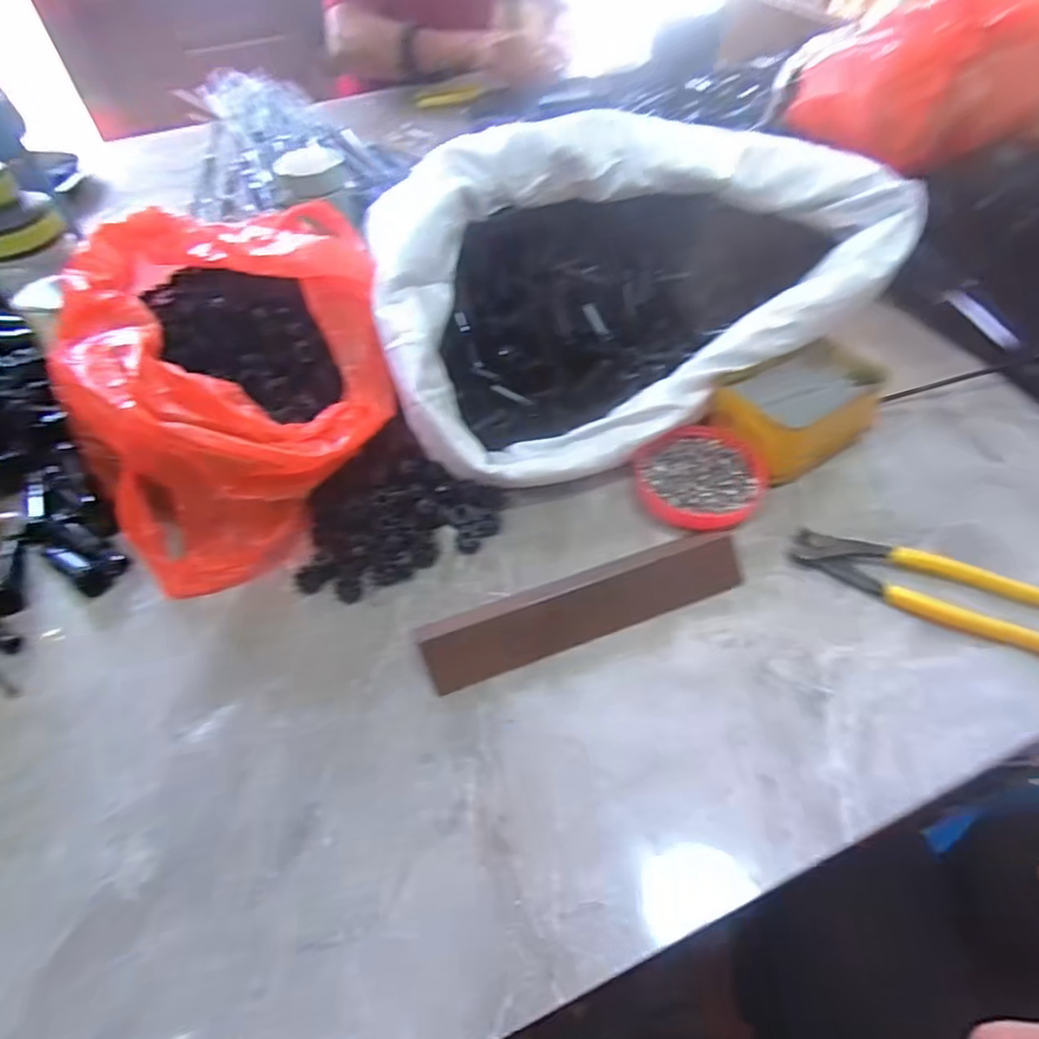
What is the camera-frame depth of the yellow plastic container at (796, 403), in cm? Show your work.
Opposite edges: (748, 444), (875, 365)
Physical size across the line of sight ~ 11.7 cm
Size in pixels = sqrt((875 - 748)**2 + (444 - 365)**2) = 150 px
Focal length ~ 620 px
Depth = focal length * physical size / size in pixels = 620 * 11.7 / 150 = 48.4 cm
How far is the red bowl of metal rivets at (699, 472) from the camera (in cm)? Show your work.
Opposite edges: (633, 478), (767, 478)
Physical size across the line of sight ~ 10.0 cm
Size in pixels = 767 - 633 = 134 px
Depth = focal length * physical size / size in pixels = 620 * 10.0 / 134 = 46.3 cm
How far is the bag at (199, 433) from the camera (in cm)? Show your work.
Opposite edges: (190, 216), (190, 598)
Physical size across the line of sight ~ 30.0 cm
Size in pixels = 598 - 216 = 382 px
Depth = focal length * physical size / size in pixels = 620 * 30.0 / 382 = 48.7 cm
